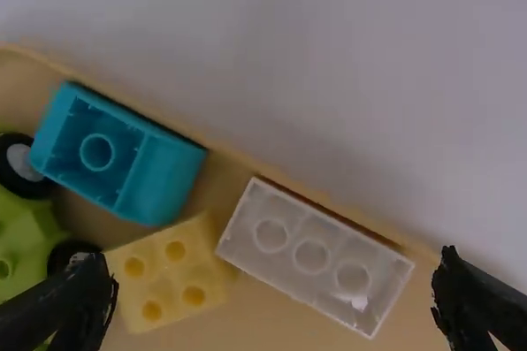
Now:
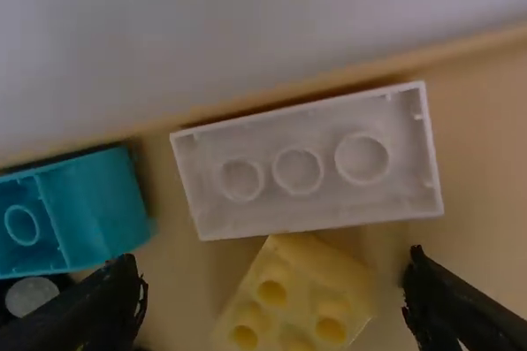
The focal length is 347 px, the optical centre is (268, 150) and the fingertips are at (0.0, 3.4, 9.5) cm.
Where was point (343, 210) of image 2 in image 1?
[317, 297]
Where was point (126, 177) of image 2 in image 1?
[192, 175]
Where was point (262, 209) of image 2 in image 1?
[265, 262]
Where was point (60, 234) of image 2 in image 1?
[128, 183]
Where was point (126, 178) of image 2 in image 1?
[192, 176]
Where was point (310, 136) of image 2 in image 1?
[335, 244]
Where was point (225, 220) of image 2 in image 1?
[234, 250]
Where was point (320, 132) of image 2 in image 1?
[341, 246]
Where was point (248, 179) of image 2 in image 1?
[275, 238]
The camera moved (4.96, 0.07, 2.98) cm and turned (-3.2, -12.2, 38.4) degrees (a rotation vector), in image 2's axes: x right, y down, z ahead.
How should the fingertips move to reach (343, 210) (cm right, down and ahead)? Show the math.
In image 1: (317, 297)
Lens distortion: small
Corrected for the turn = (317, 297) rotated by (3.2, 12.2, -38.4) degrees = (471, 196)
Parallax in x = 471 - 343 = 128 px
Pixels from centre = 471 - 268 = 203 px
Depth = (focal length * move right - pixels from centre * move ahead) / parallax = (347 * 4.96 - 203 * 2.98) / 128 = (1721.12 - 604.94) / 128 = 1116.18 / 128 = 8.7 cm
Right of the camera = (x - centre x) * depth / focal length = (343 - 268) * 8.7 / 347 = 1.9 cm
Down from the camera = (y - centre y) * depth / focal length = (210 - 150) * 8.7 / 347 = 1.5 cm
From the fingertips = (right, down, depth) - fingertips = (1.9, 1.5, 8.7) - (0.0, 3.4, 9.5) = (1.9, -1.9, -0.8) cm
Between the fingers? no
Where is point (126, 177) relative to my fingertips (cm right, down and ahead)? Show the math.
In image 1: (192, 175)
Lens distortion: small
Corrected for the turn = (192, 175) rotated by (3.2, 12.2, -38.4) degrees = (287, 174)
Parallax in x = 287 - 126 = 161 px
Pixels from centre = 287 - 268 = 19 px
Depth = (focal length * move right - pixels from centre * move ahead) / parallax = (347 * 4.96 - 19 * 2.98) / 161 = (1721.12 - 56.62) / 161 = 1664.5 / 161 = 10.3 cm
Right of the camera = (x - centre x) * depth / focal length = (126 - 268) * 10.3 / 347 = -4.2 cm
Down from the camera = (y - centre y) * depth / focal length = (177 - 150) * 10.3 / 347 = 0.8 cm
From the fingertips = (right, down, depth) - fingertips = (-4.2, 0.8, 10.3) - (0.0, 3.4, 9.5) = (-4.2, -2.6, 0.8) cm
Between the fingers? no
